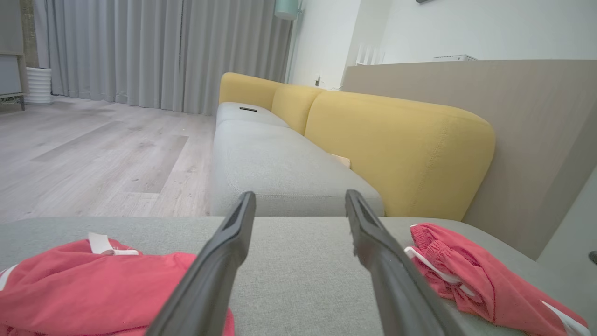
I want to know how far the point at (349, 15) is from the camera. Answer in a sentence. It's roughly 1.82 metres from the lens.
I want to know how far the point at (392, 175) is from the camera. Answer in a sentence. It's roughly 0.84 metres from the lens.
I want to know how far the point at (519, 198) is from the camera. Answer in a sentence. It's roughly 0.72 metres from the lens.
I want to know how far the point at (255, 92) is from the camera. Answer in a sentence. It's roughly 2.68 metres from the lens.
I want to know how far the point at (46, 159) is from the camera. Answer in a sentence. It's roughly 1.21 metres from the lens.
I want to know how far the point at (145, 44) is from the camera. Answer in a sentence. It's roughly 2.85 metres from the lens.
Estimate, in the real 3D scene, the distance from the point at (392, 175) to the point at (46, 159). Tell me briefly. Around 1.80 metres, point to point.
